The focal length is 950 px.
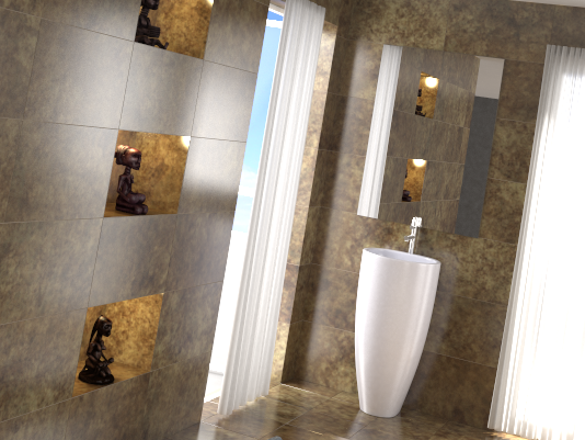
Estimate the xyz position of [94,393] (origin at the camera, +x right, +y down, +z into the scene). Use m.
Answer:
(-0.81, 0.69, 4.09)

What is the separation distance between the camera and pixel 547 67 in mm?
5425

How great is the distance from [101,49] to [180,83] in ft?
2.07

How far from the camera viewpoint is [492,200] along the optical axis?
562 cm

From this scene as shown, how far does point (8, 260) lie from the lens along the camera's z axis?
11.1 feet

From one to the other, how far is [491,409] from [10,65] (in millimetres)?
3585

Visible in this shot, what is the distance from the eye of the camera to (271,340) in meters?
5.56

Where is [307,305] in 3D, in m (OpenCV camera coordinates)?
(0.10, 0.52, 6.11)

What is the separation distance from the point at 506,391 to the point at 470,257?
0.77 m

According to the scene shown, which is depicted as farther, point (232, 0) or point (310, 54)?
point (310, 54)

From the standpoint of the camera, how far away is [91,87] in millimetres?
3602

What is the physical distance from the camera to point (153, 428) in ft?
15.1

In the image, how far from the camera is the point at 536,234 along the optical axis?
5.48 meters

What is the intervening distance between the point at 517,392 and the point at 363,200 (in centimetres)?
142

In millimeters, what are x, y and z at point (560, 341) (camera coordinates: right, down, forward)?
(1518, 676, 5496)

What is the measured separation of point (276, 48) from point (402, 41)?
791mm

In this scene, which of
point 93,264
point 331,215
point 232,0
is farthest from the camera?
point 331,215

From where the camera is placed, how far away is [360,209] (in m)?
5.94

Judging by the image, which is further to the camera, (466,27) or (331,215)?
(331,215)

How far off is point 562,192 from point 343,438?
6.17 feet

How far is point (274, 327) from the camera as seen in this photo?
5.56 m

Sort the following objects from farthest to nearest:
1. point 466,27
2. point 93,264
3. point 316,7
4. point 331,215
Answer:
point 331,215 > point 466,27 > point 316,7 > point 93,264

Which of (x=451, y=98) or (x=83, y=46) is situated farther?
(x=451, y=98)
